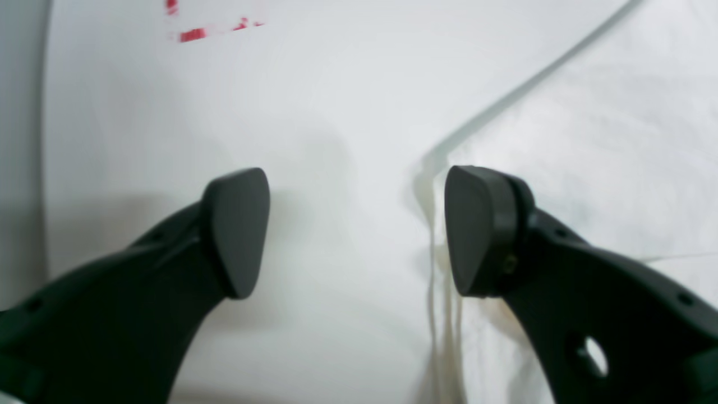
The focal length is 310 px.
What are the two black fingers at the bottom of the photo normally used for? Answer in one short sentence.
They are used to grip and pick up objects.

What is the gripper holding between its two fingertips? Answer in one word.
Nothing

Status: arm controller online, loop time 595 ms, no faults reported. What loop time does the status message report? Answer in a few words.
595 ms

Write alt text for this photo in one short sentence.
Two black gripper fingers are open above a white surface with white material on the right.

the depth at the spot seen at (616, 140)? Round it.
17 centimeters

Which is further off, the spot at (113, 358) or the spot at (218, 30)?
The spot at (218, 30)

